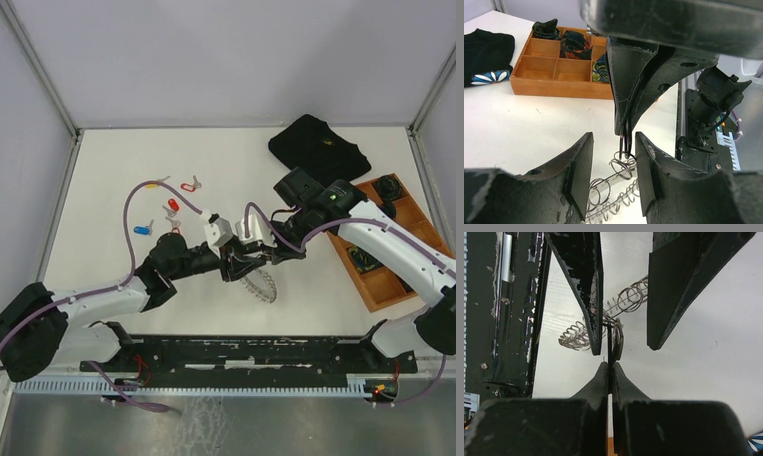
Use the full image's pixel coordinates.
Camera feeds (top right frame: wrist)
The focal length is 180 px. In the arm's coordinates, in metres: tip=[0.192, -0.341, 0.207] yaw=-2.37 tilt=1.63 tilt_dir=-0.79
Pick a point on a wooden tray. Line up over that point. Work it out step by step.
Wooden tray: at (557, 88)
Where the gripper would land: (613, 135)
Offset right in the picture: about -0.109 m
Offset up in the picture: about 0.230 m
Picture right, in the arm's axes = (cos(yaw), sin(yaw)) = (cos(-2.37), sin(-2.37)) = (-0.717, -0.697)
Picture up, in the arm's axes = (-sin(yaw), cos(yaw)) = (0.697, -0.717)
Move = offset right * picture right + offset up * picture up = -0.109 * (-0.717, -0.697) + 0.230 * (0.697, -0.717) = (0.238, -0.089) m
New position = tip + move = (0.192, -0.341) + (0.238, -0.089) = (0.430, -0.430) m
Distance to move = sqrt(0.238^2 + (-0.089)^2) = 0.254 m
Already lined up (within 0.02 m)? 0.254 >= 0.02, so no
